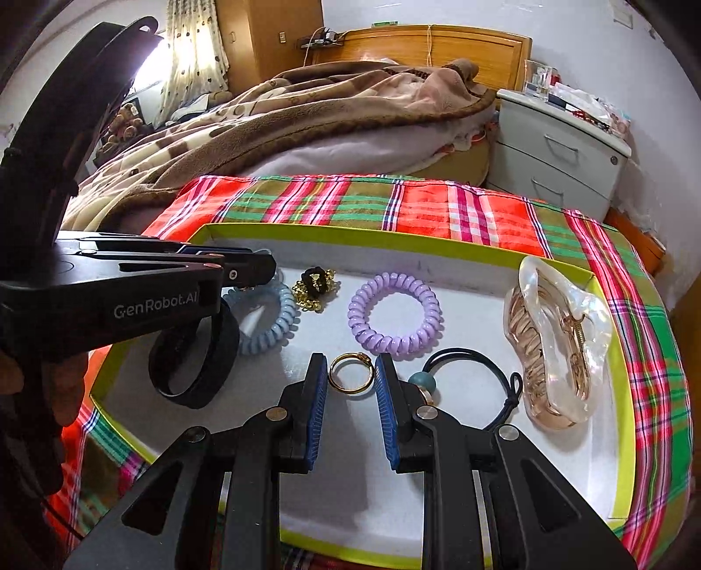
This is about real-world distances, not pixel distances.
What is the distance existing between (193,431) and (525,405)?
0.467 feet

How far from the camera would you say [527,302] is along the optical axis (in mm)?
106

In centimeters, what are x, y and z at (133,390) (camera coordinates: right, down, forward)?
(-13.4, 5.9, 12.0)

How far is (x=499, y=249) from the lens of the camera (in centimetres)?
13.5

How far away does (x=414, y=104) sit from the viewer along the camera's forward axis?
1.720ft

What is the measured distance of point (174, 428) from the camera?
11.0 centimetres

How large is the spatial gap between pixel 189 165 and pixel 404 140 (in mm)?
407

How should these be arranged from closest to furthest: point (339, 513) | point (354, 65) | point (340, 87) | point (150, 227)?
point (339, 513) < point (150, 227) < point (340, 87) < point (354, 65)

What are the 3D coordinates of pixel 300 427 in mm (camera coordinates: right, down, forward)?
(-14, 40, 74)

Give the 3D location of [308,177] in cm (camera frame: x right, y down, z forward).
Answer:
(-4.3, -12.5, 26.8)

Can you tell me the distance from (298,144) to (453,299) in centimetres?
39.1

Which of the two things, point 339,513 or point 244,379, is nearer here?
point 339,513

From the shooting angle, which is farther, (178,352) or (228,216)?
(228,216)

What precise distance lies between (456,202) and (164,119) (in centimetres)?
238.8

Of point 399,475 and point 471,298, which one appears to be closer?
point 399,475

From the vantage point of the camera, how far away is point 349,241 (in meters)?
0.159

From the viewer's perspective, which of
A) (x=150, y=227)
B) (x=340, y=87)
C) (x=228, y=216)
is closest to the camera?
(x=228, y=216)

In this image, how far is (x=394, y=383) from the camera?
0.096m

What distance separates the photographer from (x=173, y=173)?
1.190 feet

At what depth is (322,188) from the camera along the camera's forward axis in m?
0.252

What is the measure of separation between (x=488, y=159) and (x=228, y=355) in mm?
837

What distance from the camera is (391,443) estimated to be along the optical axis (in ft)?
0.241

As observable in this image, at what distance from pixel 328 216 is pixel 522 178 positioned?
69.5cm
